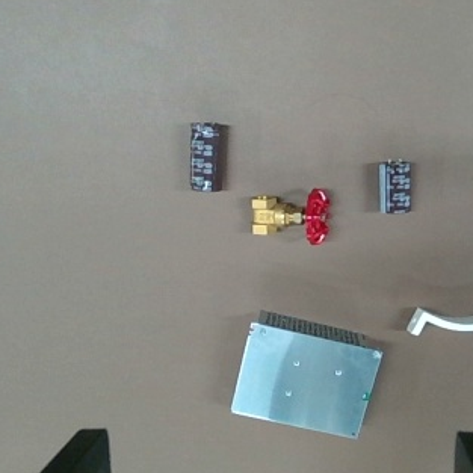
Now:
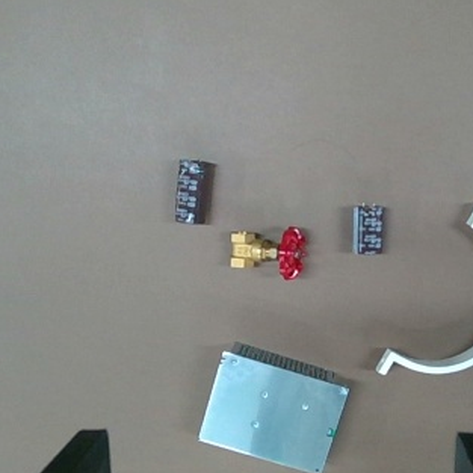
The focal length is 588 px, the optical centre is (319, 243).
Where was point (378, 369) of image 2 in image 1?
[410, 330]
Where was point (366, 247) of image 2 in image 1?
[395, 205]
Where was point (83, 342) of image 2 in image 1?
[103, 320]
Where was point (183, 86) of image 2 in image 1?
[189, 42]
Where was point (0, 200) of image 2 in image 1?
[0, 177]
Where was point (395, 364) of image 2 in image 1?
[427, 324]
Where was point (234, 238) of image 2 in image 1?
[255, 203]
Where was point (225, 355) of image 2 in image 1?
[254, 326]
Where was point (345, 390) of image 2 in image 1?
[379, 354]
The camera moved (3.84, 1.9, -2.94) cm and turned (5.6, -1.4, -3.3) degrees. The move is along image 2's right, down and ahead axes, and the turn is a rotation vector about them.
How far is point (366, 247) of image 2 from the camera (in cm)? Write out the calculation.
Match in image 1: (395, 205)
Lens distortion: small
Corrected for the turn = (395, 205) rotated by (-5.6, 1.4, 3.3) degrees = (410, 267)
Shift in x = 410 - 366 = 44 px
Pixels from centre = 410 - 319 = 91 px
Depth = (focal length × move right - pixels from centre × move ahead) / shift = (588 × 3.84 - 91 × (-2.94)) / 44 = (2257.92 - (-267.54)) / 44 = 2525.46 / 44 = 57.4 cm
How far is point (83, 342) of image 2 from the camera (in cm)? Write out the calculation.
Match in image 1: (103, 320)
Lens distortion: small
Corrected for the turn = (103, 320) rotated by (-5.6, 1.4, 3.3) degrees = (110, 366)
Shift in x = 110 - 83 = 27 px
Pixels from centre = 110 - 319 = -209 px
Depth = (focal length × move right - pixels from centre × move ahead) / shift = (588 × 3.84 - (-209) × (-2.94)) / 27 = (2257.92 - 614.46) / 27 = 1643.46 / 27 = 60.9 cm
